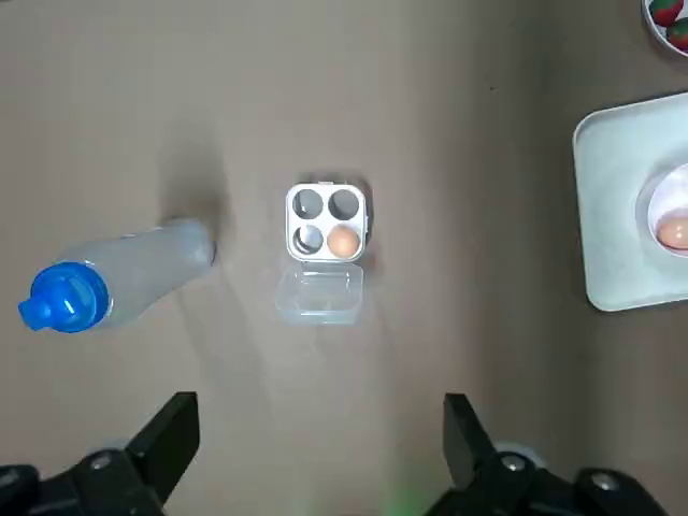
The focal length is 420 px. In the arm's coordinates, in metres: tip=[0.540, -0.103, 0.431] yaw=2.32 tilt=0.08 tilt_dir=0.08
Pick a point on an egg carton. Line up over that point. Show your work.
Egg carton: at (318, 206)
Going straight down, the gripper lands at: (359, 247)
Offset right in the image ~ -0.054 m
Offset up in the image ~ 0.050 m
Image right, in the arm's axes = (cos(yaw), sin(yaw)) = (cos(2.32), sin(2.32)) = (-0.681, 0.732)
Image up, in the arm's axes = (-sin(yaw), cos(yaw)) = (-0.732, -0.681)
Move = offset right * image right + offset up * image up = -0.054 * (-0.681, 0.732) + 0.050 * (-0.732, -0.681) = (0.000, -0.074) m
Goal = tip + move = (0.540, -0.103) + (0.000, -0.074) = (0.540, -0.177) m
Length of the move = sqrt(0.000**2 + (-0.074)**2) = 0.074 m
Lined up before moving (within 0.02 m)? 0.074 >= 0.02, so no
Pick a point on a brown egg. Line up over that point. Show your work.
Brown egg: at (342, 239)
Going straight down, the gripper lands at: (359, 247)
Offset right in the image ~ -0.022 m
Offset up in the image ~ 0.011 m
Image right, in the arm's axes = (cos(yaw), sin(yaw)) = (cos(2.32), sin(2.32)) = (-0.681, 0.732)
Image up, in the arm's axes = (-sin(yaw), cos(yaw)) = (-0.732, -0.681)
Move = offset right * image right + offset up * image up = -0.022 * (-0.681, 0.732) + 0.011 * (-0.732, -0.681) = (0.007, -0.024) m
Goal = tip + move = (0.540, -0.103) + (0.007, -0.024) = (0.547, -0.127) m
Length of the move = sqrt(0.007**2 + (-0.024)**2) = 0.025 m
Lined up before moving (within 0.02 m)? 0.025 >= 0.02, so no
